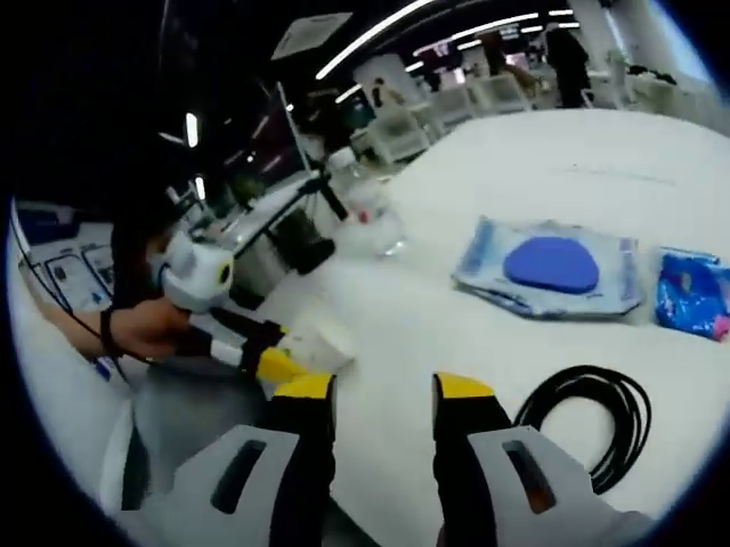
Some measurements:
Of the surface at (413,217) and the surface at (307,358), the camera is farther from the surface at (413,217).
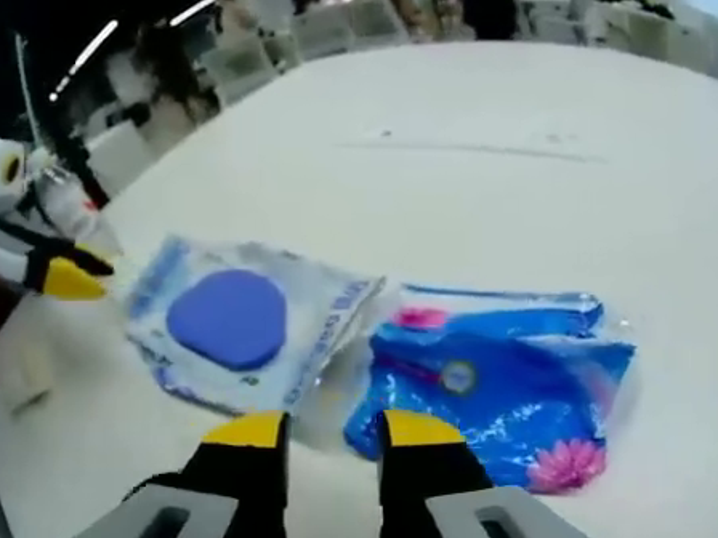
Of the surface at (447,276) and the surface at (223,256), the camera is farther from the surface at (223,256).
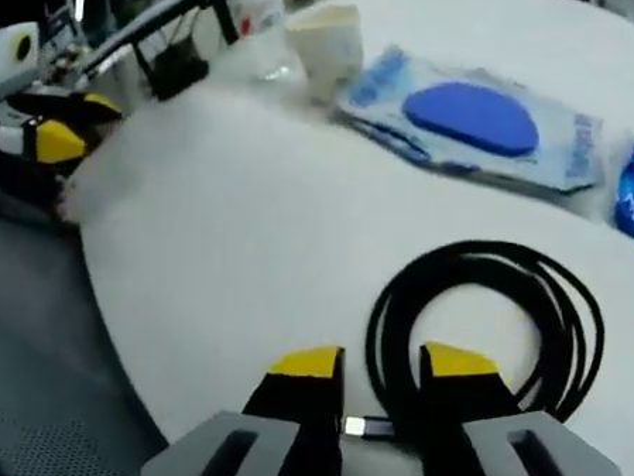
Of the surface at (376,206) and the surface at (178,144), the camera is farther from the surface at (178,144).
